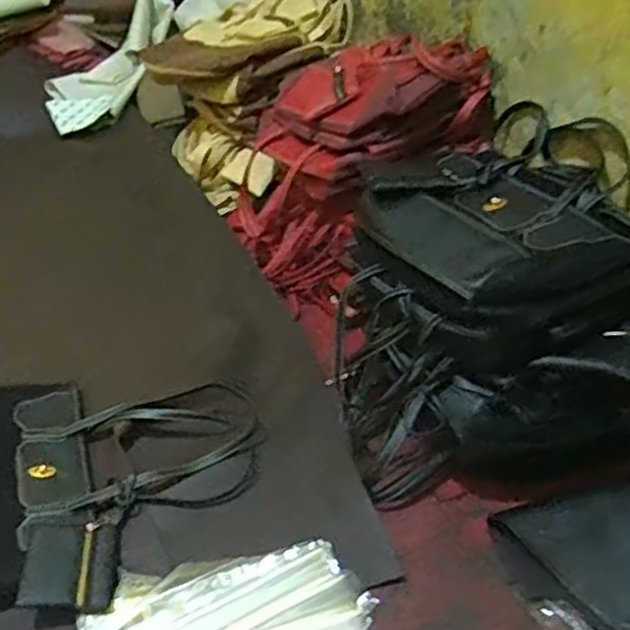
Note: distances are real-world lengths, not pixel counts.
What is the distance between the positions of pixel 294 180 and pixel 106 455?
0.614m

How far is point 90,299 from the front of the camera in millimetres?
1576

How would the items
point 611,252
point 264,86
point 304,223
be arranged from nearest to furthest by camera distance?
point 611,252 < point 304,223 < point 264,86

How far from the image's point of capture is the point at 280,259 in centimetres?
148.9

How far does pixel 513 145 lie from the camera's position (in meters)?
1.296

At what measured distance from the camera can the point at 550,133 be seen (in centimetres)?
118.0

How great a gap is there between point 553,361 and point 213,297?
762 millimetres

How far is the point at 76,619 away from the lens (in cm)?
84.2

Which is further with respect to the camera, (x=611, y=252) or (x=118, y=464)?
(x=118, y=464)

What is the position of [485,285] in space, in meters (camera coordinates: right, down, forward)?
(0.201, -0.032, 0.896)

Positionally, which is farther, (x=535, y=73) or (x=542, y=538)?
(x=535, y=73)

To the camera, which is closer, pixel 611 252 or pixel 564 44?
pixel 611 252

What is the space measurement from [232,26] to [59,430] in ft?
3.730

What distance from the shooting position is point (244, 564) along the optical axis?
902mm

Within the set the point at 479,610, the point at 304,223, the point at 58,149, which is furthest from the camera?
the point at 58,149

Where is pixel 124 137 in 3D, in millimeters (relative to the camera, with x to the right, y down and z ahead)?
(-548, -500, 2156)

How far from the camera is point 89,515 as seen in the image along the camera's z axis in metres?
0.942

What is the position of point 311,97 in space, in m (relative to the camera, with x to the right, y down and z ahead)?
(-0.011, -0.422, 1.512)

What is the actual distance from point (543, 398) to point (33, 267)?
1.181 m

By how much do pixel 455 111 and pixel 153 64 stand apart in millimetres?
862

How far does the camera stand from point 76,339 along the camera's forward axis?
5.037 feet

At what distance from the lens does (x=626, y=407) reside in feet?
2.939

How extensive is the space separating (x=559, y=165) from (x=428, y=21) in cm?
51.1
